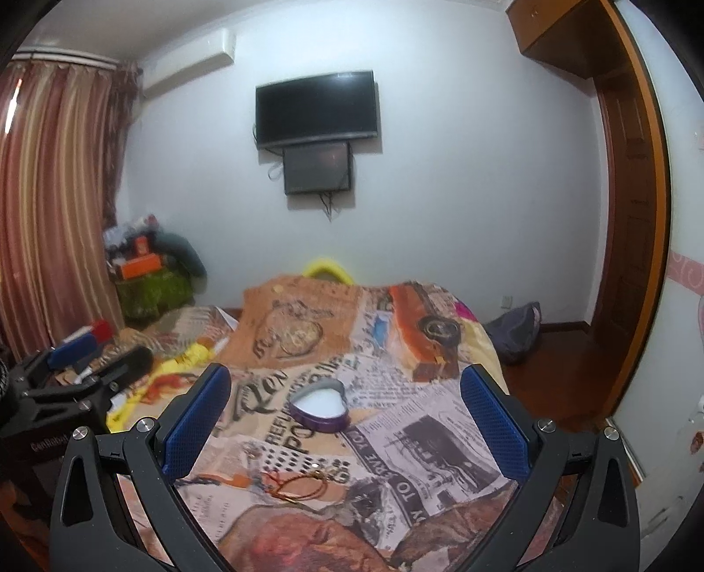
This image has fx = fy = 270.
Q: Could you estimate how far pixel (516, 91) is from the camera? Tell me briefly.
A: 1.10m.
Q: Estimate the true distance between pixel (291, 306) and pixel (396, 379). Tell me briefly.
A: Estimated: 0.47m.
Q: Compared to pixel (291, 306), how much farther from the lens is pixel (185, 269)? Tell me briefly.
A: Roughly 0.81m farther from the camera.
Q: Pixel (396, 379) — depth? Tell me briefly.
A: Its depth is about 0.49m.
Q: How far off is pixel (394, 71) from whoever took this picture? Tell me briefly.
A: 1.20m or so.
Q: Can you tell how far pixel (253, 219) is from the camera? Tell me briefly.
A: Looks like 1.62m.
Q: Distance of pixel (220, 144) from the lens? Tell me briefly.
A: Estimated at 1.48m.
